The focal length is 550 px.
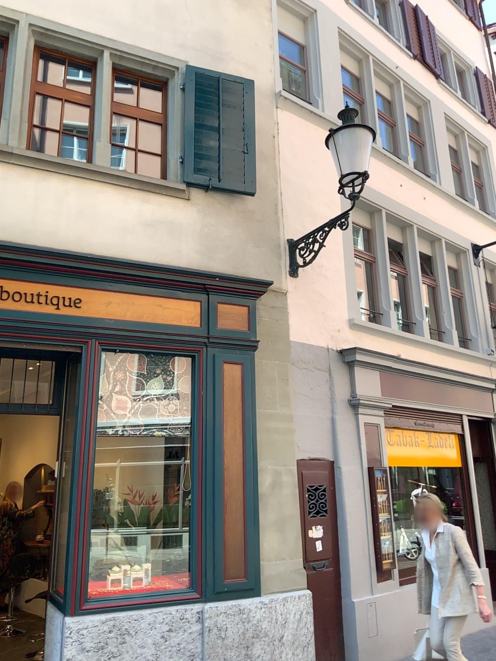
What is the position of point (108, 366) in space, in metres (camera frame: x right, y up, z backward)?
(-1.21, -0.33, -4.76)

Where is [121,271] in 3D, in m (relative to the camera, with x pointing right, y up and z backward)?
(-1.10, 0.50, -4.78)

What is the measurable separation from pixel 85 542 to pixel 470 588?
303 cm

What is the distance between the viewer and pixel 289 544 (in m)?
4.90

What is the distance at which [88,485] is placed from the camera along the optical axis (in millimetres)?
4340

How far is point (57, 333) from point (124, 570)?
207 cm

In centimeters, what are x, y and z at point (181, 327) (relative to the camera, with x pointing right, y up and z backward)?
(-61, 1, -498)

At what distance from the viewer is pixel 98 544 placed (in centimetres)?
460

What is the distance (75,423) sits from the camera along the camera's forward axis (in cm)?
445

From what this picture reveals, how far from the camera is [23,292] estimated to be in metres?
4.46

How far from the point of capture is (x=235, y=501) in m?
4.75

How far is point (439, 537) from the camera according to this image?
4.48 m

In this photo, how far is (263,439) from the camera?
4984mm

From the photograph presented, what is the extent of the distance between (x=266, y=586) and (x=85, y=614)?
148 centimetres

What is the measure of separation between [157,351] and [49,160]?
75.9 inches

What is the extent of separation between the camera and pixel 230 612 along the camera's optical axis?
14.6 feet

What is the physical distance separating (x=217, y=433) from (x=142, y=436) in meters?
0.66
